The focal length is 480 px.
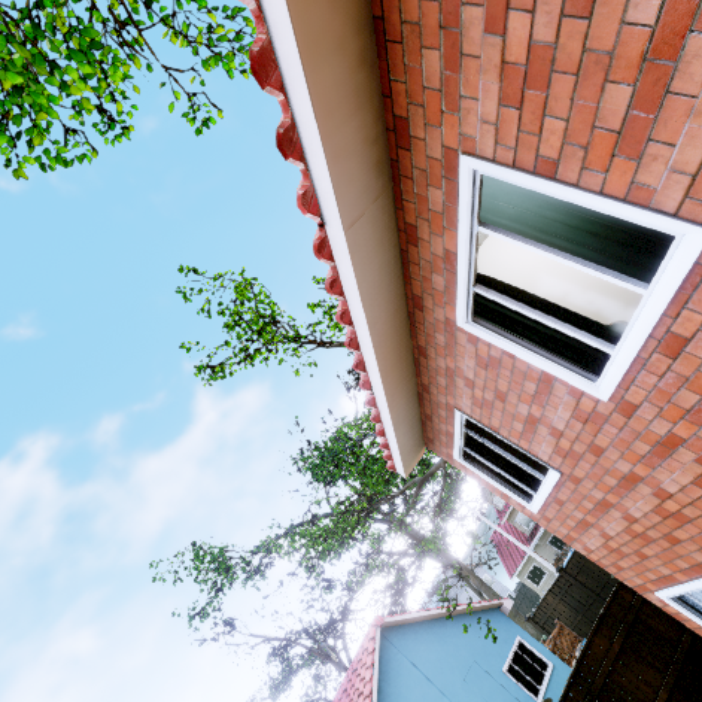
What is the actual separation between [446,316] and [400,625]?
668 inches

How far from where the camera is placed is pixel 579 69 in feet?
7.21

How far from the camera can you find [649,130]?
223cm

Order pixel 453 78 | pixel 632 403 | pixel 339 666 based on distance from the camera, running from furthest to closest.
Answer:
pixel 339 666
pixel 632 403
pixel 453 78

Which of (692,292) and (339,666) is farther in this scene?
(339,666)

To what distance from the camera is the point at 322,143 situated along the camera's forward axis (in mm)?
2832

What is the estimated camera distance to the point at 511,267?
6.04 metres

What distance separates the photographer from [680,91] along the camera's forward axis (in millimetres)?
2031

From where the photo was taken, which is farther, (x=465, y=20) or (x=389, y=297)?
(x=389, y=297)

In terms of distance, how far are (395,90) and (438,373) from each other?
3639 millimetres

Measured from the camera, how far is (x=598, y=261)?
3.24 meters

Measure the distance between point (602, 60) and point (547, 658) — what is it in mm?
22384

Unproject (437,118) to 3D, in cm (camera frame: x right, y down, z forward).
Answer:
(54, -147, 292)

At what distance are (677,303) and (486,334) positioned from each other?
173cm

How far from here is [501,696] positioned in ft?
57.0

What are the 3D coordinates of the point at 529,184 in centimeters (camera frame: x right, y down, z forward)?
(107, -102, 286)

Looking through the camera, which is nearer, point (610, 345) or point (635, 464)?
point (610, 345)

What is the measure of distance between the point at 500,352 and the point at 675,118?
271 cm

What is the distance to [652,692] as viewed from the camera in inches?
434

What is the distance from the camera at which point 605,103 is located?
2.25m

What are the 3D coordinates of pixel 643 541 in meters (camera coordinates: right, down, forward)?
(3.31, 2.13, 5.85)

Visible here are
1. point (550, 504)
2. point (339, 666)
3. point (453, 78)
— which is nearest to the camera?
point (453, 78)

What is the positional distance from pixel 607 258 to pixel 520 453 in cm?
579
